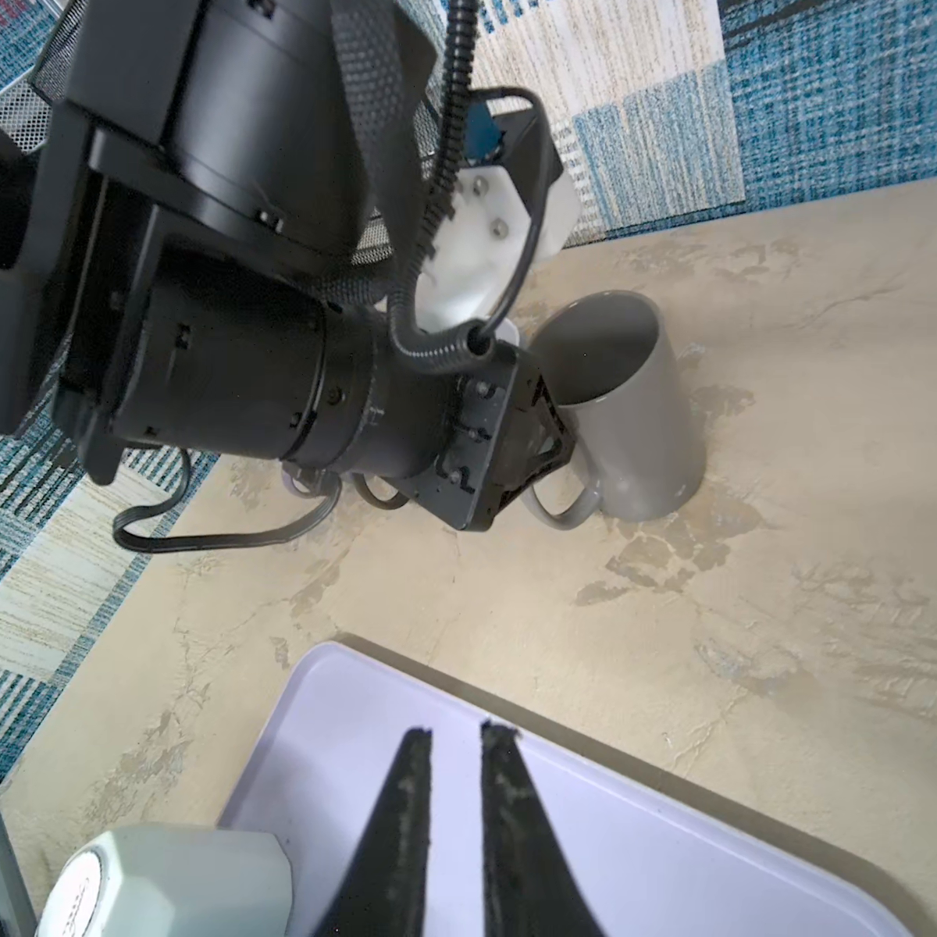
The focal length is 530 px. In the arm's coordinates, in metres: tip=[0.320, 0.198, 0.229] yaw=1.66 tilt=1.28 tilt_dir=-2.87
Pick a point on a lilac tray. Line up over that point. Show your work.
Lilac tray: at (670, 873)
Where the gripper would land: (698, 896)
Error right in the image ≈ -0.009 m
Error up in the image ≈ 0.009 m
Image right, in the arm's axes = (cos(yaw), sin(yaw)) = (cos(1.66), sin(1.66)) = (-0.089, 0.996)
Image up, in the arm's axes = (-sin(yaw), cos(yaw)) = (-0.996, -0.089)
Move = error right * image right + error up * image up = -0.009 * (-0.089, 0.996) + 0.009 * (-0.996, -0.089) = (-0.008, -0.010) m
Goal = tip + move = (0.320, 0.198) + (-0.008, -0.010) = (0.312, 0.188) m
Distance to move = sqrt((-0.008)^2 + (-0.010)^2) = 0.013 m
Lined up before the move (within 0.02 m)? 0.013 < 0.02, so yes
